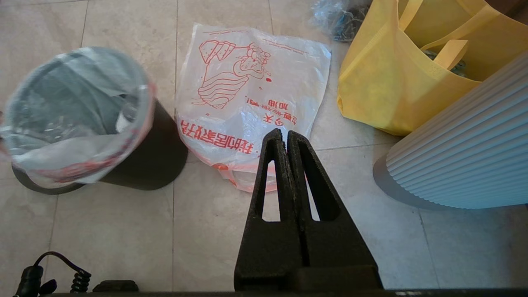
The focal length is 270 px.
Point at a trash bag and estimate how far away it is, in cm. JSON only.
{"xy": [77, 123], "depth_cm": 53.3}
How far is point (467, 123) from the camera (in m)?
0.340
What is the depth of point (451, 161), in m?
0.392
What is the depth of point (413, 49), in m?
0.406
